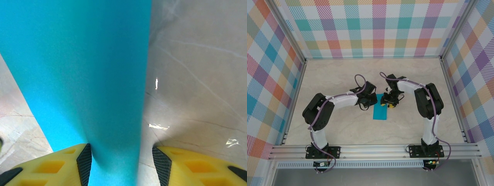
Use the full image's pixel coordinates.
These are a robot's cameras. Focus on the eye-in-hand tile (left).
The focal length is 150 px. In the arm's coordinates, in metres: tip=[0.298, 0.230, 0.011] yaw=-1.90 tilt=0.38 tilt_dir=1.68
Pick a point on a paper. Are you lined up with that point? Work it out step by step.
Paper: pixel (85, 65)
Going straight down, the gripper lands at: (125, 147)
Error right in the picture ≈ -0.019 m
Error up in the picture ≈ 0.053 m
Picture right, in the arm's axes = (cos(yaw), sin(yaw)) = (cos(-1.90), sin(-1.90)) = (-0.323, -0.946)
Picture up, in the arm's axes = (-sin(yaw), cos(yaw)) = (0.946, -0.323)
Move = error right × picture right + error up × picture up = -0.019 × (-0.323, -0.946) + 0.053 × (0.946, -0.323) = (0.056, 0.001) m
Goal = tip + move = (0.298, 0.230) + (0.056, 0.001) = (0.354, 0.231) m
Distance to move = √(0.056² + 0.001²) = 0.056 m
Lined up (within 0.02 m)? 0.056 ≥ 0.02, so no
